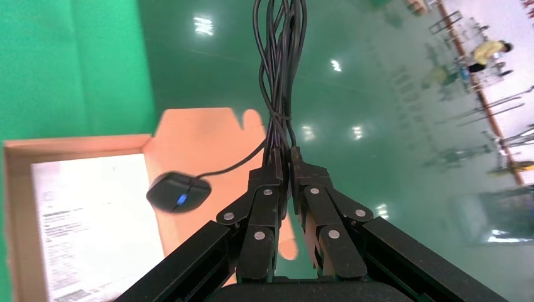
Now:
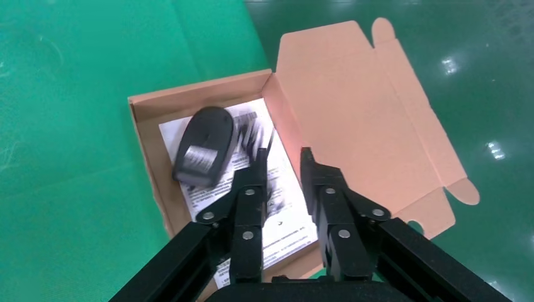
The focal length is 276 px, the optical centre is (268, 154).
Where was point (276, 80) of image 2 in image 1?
[154, 142]
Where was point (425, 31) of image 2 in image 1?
[296, 119]
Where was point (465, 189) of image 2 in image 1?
[289, 247]
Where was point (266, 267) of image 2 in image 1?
[107, 300]
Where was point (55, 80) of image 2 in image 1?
out of view
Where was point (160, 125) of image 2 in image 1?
[33, 164]
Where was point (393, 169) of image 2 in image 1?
hidden
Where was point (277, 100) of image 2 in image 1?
[155, 156]
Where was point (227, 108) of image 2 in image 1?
[107, 157]
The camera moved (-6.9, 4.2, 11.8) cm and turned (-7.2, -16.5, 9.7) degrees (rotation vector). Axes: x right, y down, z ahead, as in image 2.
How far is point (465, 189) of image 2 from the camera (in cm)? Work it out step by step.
Match in image 1: (289, 247)
Lens distortion: small
Without the rotation = (289, 247) rotated by (7.2, 16.5, -9.7) degrees = (384, 203)
Parallax in x = 384 − 465 = -81 px
Pixels from centre = 384 − 268 = 116 px
Depth = (focal length × move right − pixels from centre × move ahead) ÷ parallax = (276 × (-6.9) − 116 × 11.8) ÷ (-81) = (-1904.4 − 1368.8) ÷ (-81) = -3273.2 ÷ (-81) = 40.4 cm
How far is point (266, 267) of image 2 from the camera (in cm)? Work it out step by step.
Match in image 1: (107, 300)
Lens distortion: small
Without the rotation = (107, 300) rotated by (7.2, 16.5, -9.7) degrees = (225, 261)
Parallax in x = 225 − 266 = -41 px
Pixels from centre = 225 − 268 = -43 px
Depth = (focal length × move right − pixels from centre × move ahead) ÷ parallax = (276 × (-6.9) − (-43) × 11.8) ÷ (-41) = (-1904.4 − (-507.4)) ÷ (-41) = -1397 ÷ (-41) = 34.1 cm
